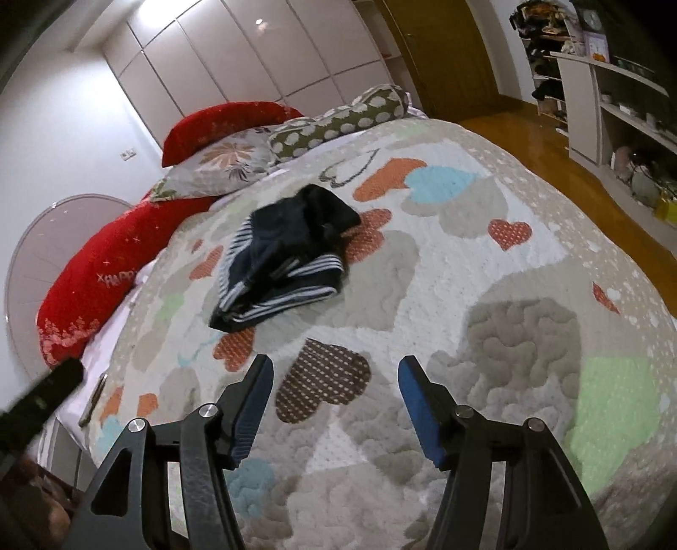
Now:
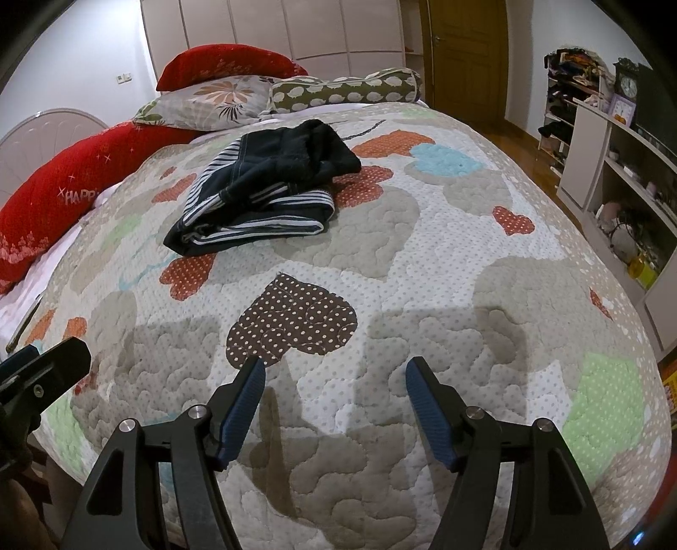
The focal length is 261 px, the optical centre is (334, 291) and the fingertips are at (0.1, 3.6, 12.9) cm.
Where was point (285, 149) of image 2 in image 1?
[289, 223]
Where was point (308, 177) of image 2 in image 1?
[313, 248]
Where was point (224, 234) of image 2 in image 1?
[256, 311]
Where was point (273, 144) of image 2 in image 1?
[278, 217]
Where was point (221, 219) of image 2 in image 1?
[252, 298]
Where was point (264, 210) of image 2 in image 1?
[284, 283]
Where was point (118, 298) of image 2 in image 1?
[181, 374]
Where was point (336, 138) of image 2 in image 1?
[331, 197]
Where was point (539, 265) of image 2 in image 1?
[537, 275]
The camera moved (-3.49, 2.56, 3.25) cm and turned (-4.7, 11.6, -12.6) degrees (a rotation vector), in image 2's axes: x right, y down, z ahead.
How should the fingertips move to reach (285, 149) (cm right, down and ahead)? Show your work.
In image 1: (289, 223)
Lens distortion: too large to triangulate
Estimated depth ≈ 21.5 cm
Right of the camera ≈ -4.5 cm
Down from the camera ≈ -13.3 cm
From the fingertips = (right, down, depth) - fingertips = (-4.5, -13.3, 21.5) - (0.1, 3.6, 12.9) = (-4.6, -16.9, 8.6) cm
Between the fingers? no
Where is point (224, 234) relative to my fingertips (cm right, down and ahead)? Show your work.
In image 1: (256, 311)
Lens distortion: too large to triangulate
Estimated depth ≈ 20.7 cm
Right of the camera ≈ -9.5 cm
Down from the camera ≈ -4.9 cm
From the fingertips = (right, down, depth) - fingertips = (-9.5, -4.9, 20.7) - (0.1, 3.6, 12.9) = (-9.6, -8.5, 7.8) cm
Between the fingers? no
